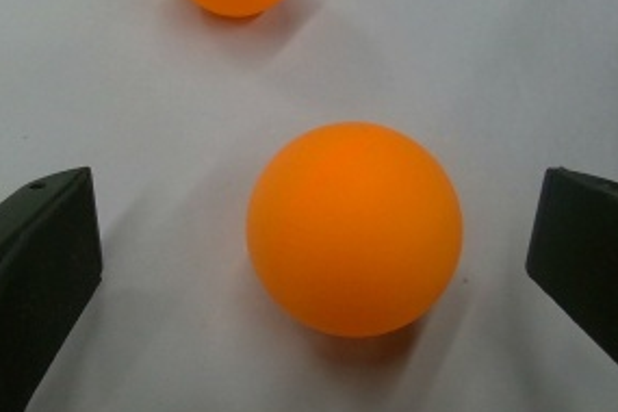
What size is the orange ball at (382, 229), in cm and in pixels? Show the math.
Actual size ~ 3.8 cm
Edges: (248, 229), (460, 229)
Size in the image = 460 - 248 = 212 px
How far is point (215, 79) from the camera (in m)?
0.131
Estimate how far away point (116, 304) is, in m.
0.098
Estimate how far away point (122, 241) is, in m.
0.105
